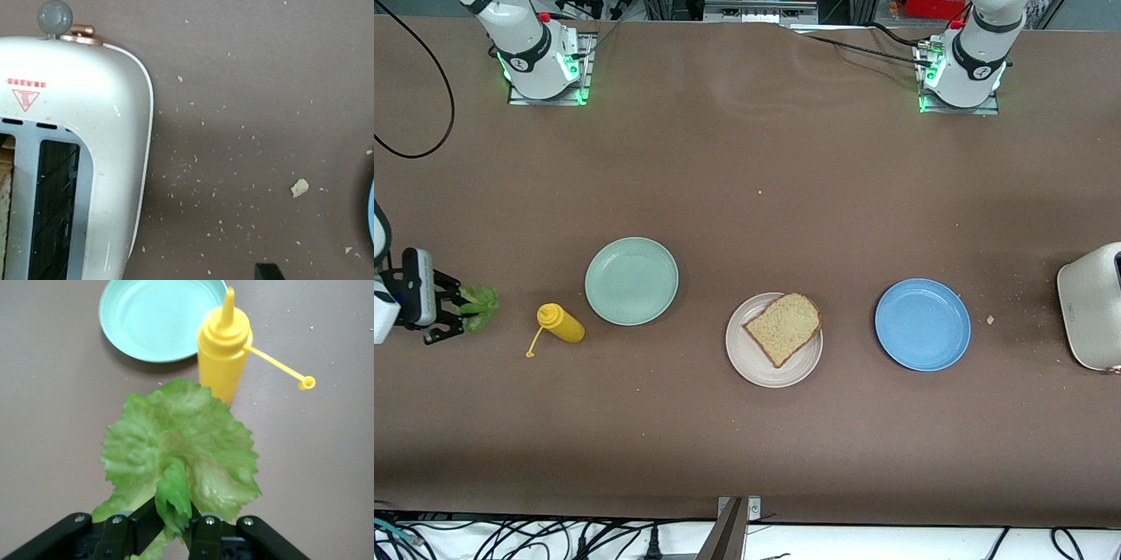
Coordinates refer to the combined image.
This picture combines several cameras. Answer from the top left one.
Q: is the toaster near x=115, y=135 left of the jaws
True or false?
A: True.
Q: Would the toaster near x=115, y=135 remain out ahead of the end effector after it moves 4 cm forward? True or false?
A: True.
